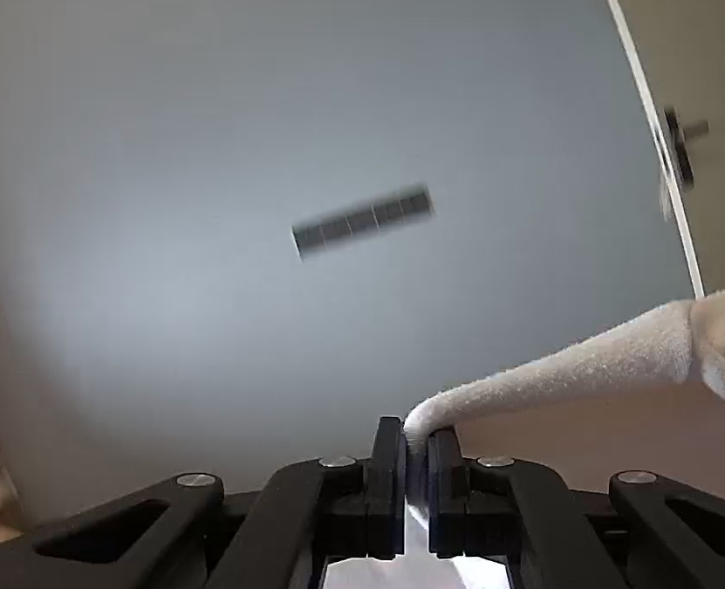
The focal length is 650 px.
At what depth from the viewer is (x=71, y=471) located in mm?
1975

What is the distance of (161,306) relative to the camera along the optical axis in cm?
197.3

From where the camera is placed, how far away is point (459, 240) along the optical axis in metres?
2.04

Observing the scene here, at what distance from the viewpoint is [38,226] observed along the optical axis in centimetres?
191.2

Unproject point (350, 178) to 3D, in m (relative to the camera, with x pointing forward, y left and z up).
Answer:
(2.006, 0.040, 0.360)

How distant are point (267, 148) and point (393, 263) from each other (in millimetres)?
531

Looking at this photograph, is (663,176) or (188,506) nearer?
(188,506)

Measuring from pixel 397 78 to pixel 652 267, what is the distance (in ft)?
3.43

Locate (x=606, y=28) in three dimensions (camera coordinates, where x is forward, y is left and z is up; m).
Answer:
(1.975, -0.820, 0.909)

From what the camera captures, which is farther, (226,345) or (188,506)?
(226,345)

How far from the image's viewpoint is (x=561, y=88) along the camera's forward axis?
1997 millimetres

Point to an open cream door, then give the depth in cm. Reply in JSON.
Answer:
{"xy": [687, 63], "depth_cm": 188.2}

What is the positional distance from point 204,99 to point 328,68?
1.321 feet

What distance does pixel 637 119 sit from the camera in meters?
1.99

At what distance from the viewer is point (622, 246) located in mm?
2023

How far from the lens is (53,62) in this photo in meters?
1.88

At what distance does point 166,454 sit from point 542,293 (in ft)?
4.33

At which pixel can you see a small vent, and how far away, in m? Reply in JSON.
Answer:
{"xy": [364, 217], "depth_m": 2.018}

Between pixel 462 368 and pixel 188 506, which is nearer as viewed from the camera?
pixel 188 506
